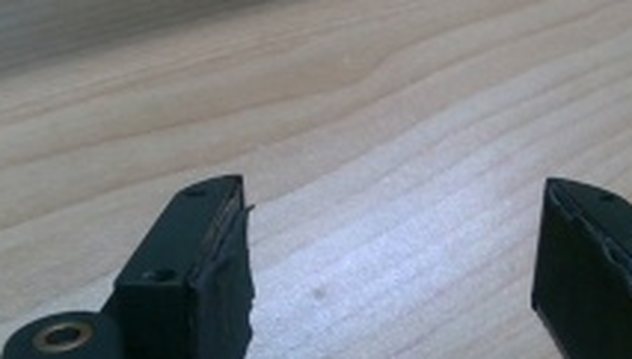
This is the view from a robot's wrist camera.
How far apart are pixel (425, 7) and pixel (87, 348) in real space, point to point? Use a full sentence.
A straight line from pixel (425, 7) to pixel (87, 348) would be 15.9 centimeters long.
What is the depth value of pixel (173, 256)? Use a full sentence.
In camera coordinates, pixel (173, 256) has a depth of 7.7 centimeters.
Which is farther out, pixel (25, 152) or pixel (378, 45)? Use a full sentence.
When pixel (25, 152) and pixel (378, 45) are compared by camera distance, the farther is pixel (378, 45).
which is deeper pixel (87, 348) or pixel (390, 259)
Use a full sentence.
Out of pixel (87, 348) and pixel (390, 259), the one further from the camera is pixel (390, 259).
